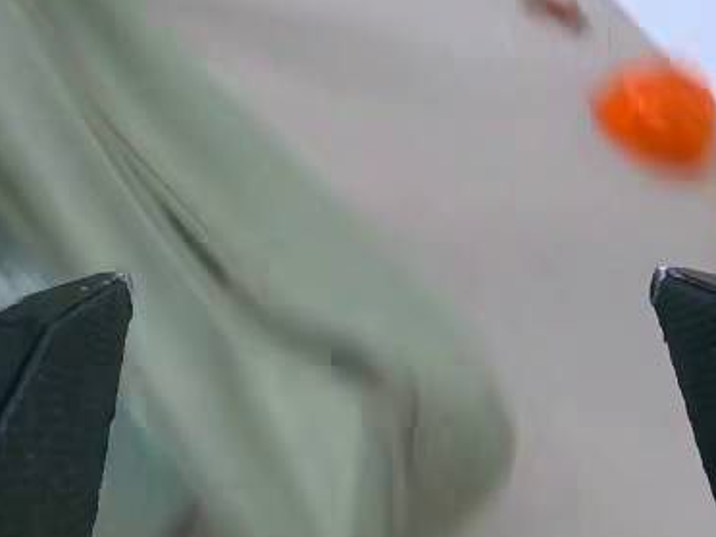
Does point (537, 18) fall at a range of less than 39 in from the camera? Yes
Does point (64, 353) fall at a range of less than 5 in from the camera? Yes
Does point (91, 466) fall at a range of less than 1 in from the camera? No
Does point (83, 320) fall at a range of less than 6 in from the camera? Yes
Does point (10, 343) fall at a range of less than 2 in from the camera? No
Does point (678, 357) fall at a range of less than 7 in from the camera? Yes
